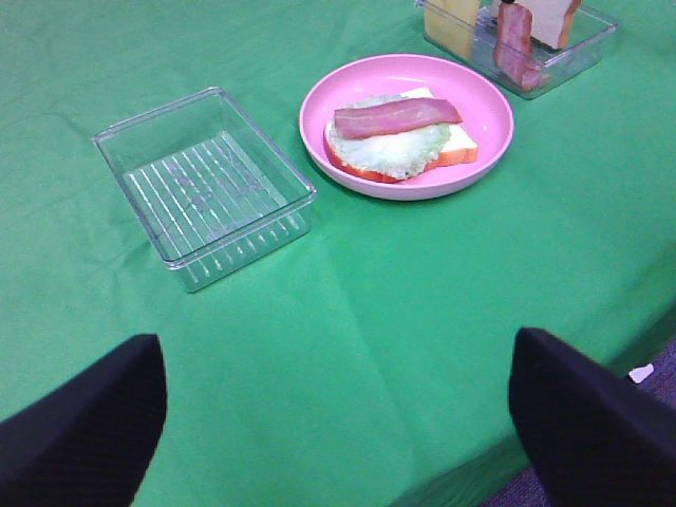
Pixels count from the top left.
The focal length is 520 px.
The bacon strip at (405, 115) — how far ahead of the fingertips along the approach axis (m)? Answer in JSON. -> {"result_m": 0.422}
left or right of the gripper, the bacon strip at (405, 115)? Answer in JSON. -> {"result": "right"}
